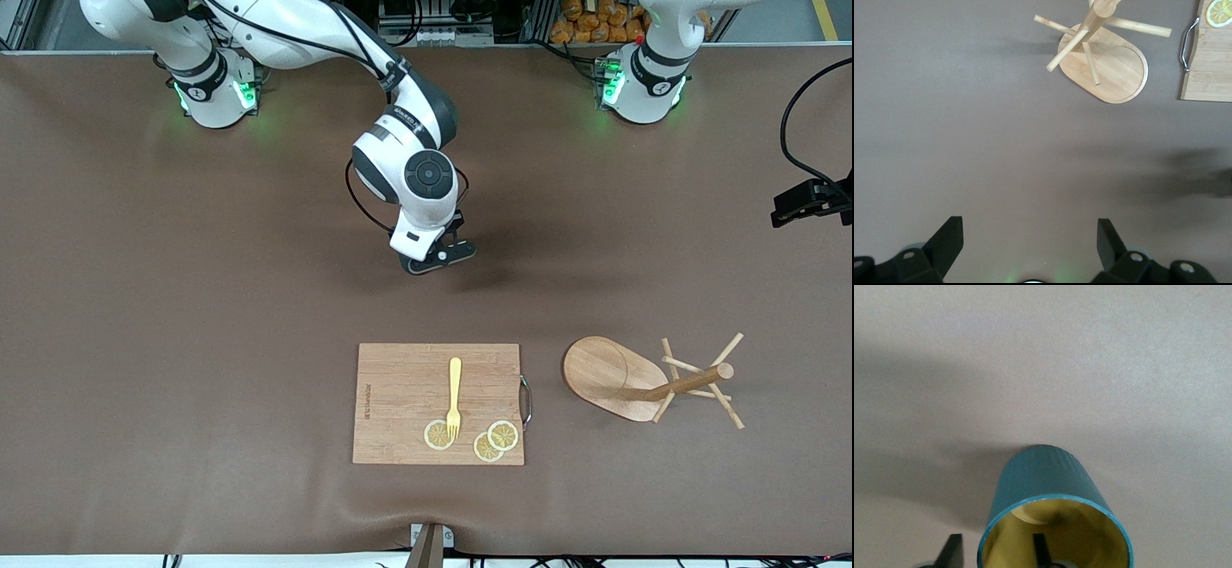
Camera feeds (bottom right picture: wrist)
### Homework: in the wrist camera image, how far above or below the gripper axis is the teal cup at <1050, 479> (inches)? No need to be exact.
Roughly 2 in up.

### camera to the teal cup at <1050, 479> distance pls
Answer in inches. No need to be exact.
Approximately 6 in.

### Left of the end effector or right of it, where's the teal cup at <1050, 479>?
The answer is right.

